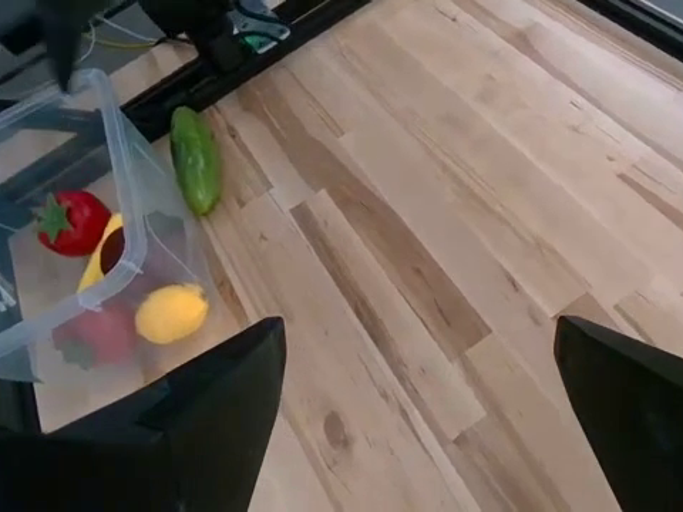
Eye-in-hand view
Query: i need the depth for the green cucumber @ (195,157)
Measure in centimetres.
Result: Approximately 52.3 centimetres.
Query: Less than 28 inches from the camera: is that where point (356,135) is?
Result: Yes.
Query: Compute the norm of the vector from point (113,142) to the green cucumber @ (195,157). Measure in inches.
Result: Approximately 5.1 inches.
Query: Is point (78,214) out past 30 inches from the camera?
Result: No.
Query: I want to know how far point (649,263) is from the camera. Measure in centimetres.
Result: Approximately 35.5 centimetres.
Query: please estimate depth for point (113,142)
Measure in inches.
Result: Approximately 15.7 inches.
